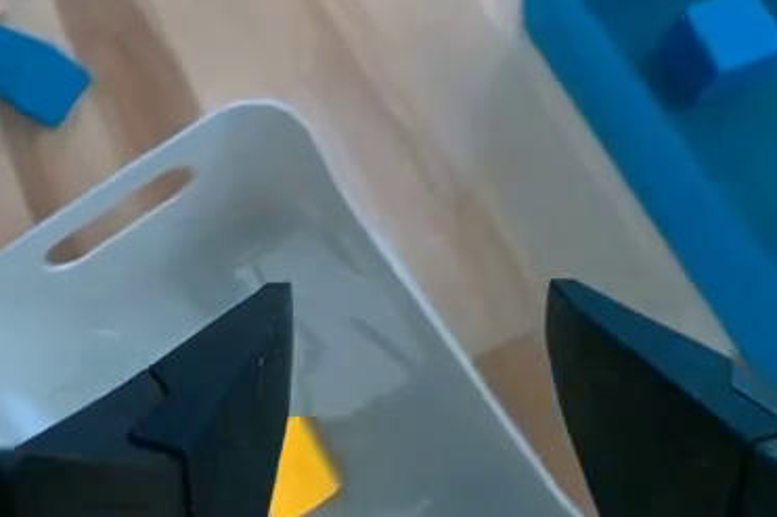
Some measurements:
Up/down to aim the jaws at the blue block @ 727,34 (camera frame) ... up
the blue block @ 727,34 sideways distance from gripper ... 0.132 metres right
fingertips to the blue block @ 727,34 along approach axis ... 0.172 metres
